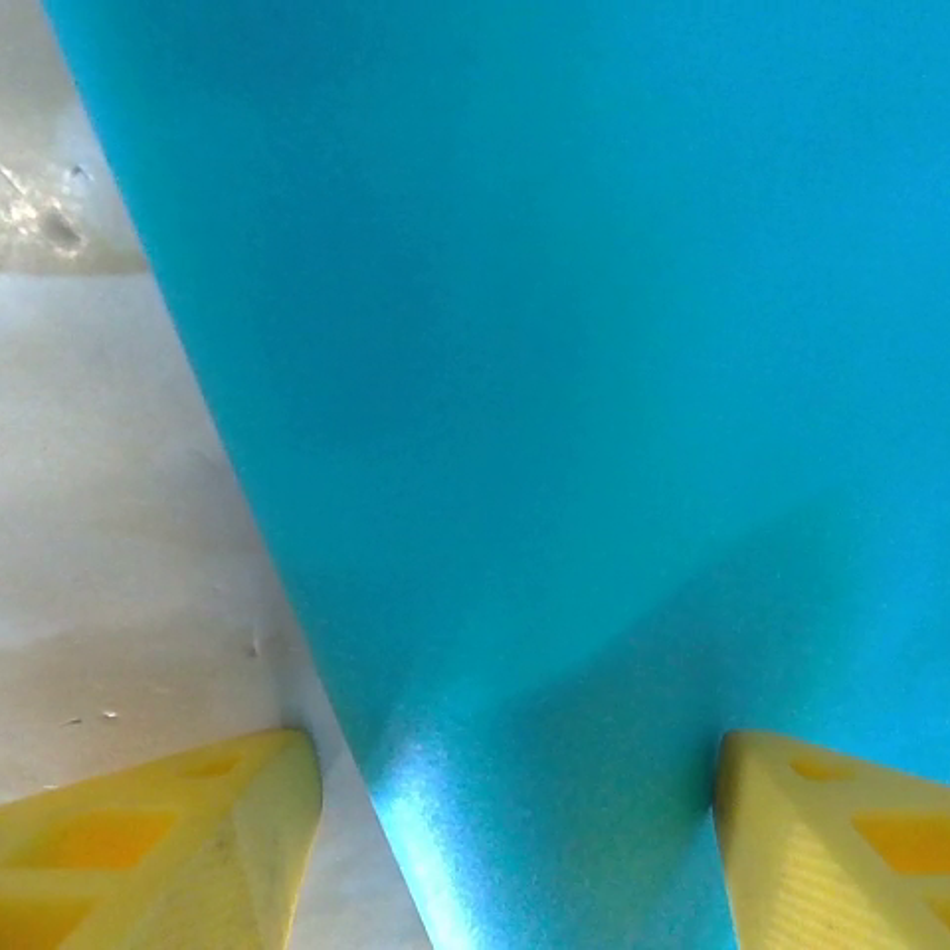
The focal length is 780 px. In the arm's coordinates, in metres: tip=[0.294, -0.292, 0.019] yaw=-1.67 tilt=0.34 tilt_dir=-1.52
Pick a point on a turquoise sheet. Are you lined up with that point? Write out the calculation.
Turquoise sheet: at (586, 311)
Spot straight below the gripper: (512, 765)
Error right in the image ≈ 0.008 m
Error up in the image ≈ 0.054 m
Image right, in the arm's axes = (cos(yaw), sin(yaw)) = (cos(-1.67), sin(-1.67)) = (-0.099, -0.995)
Image up, in the arm's axes = (-sin(yaw), cos(yaw)) = (0.995, -0.099)
Move = error right × image right + error up × image up = 0.008 × (-0.099, -0.995) + 0.054 × (0.995, -0.099) = (0.053, -0.013) m
New position = tip + move = (0.294, -0.292) + (0.053, -0.013) = (0.347, -0.305) m
Distance to move = √(0.053² + (-0.013)²) = 0.055 m
Lined up (within 0.02 m)? 0.055 ≥ 0.02, so no
